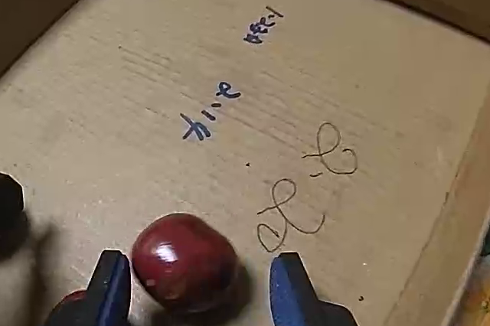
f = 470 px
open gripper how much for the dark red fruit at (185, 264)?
29mm
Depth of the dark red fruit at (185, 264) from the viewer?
119mm
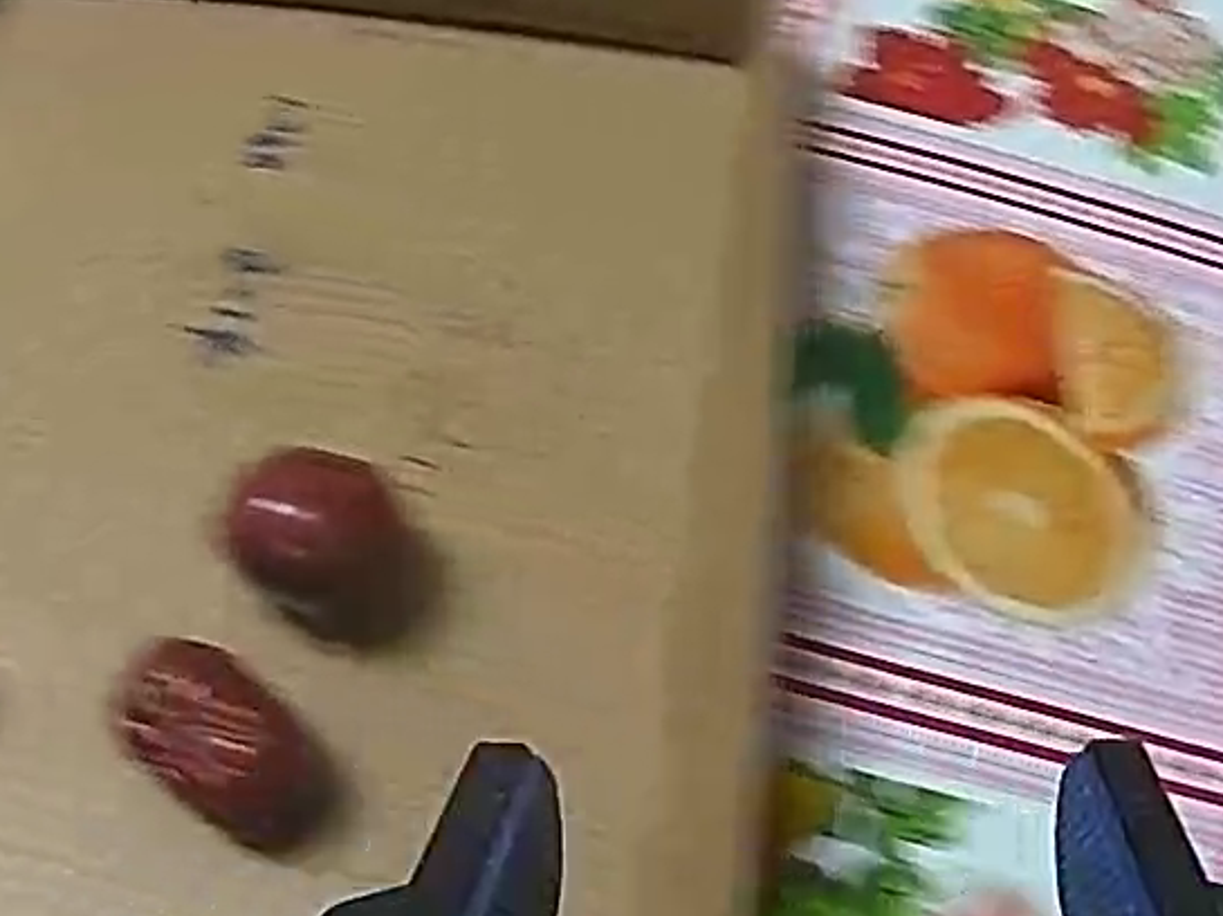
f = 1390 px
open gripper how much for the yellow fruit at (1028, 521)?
47mm
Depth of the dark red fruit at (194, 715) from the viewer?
175mm
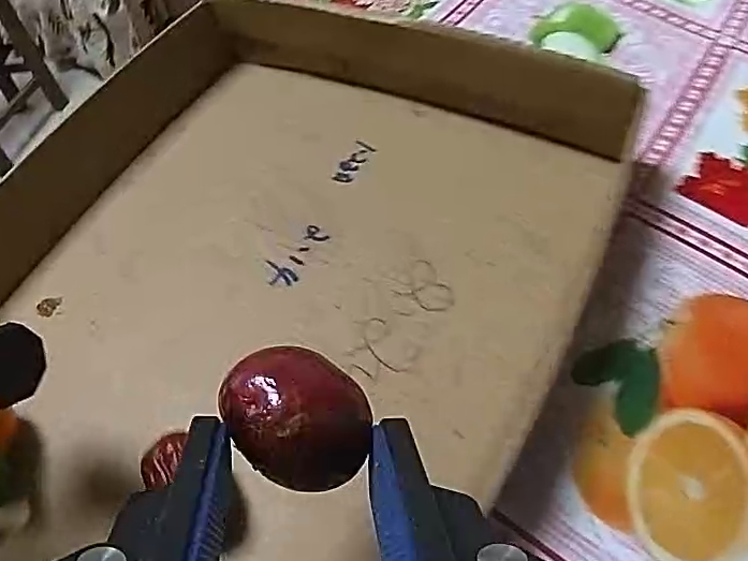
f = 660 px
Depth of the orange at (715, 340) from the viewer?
173mm
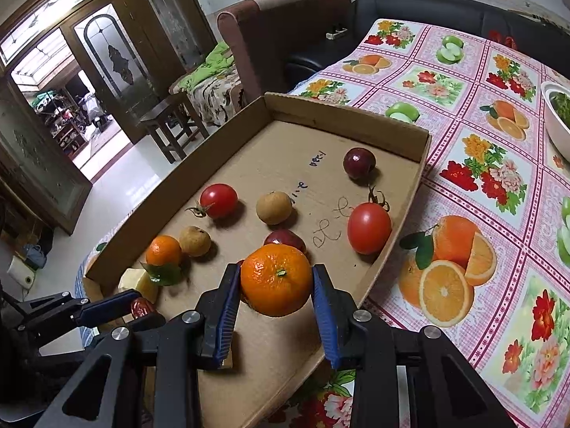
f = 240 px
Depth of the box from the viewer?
260mm
